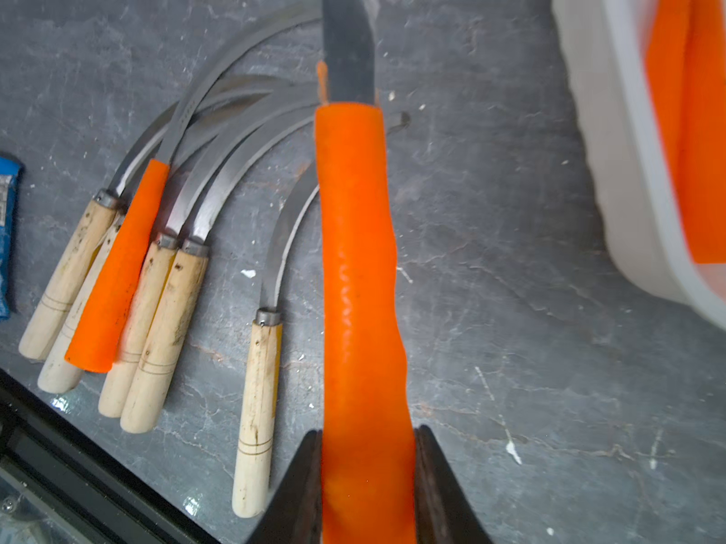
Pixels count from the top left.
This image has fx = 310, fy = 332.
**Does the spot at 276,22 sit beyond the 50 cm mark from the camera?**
No.

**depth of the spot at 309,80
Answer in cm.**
It's about 22.0 cm away.

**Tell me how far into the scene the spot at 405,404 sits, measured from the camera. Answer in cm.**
The camera is 8.2 cm from the spot at 405,404.

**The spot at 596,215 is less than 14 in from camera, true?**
Yes.

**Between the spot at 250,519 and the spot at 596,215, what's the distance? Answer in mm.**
About 324 mm, straight-line.

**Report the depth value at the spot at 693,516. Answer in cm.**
Looks like 19.1 cm.

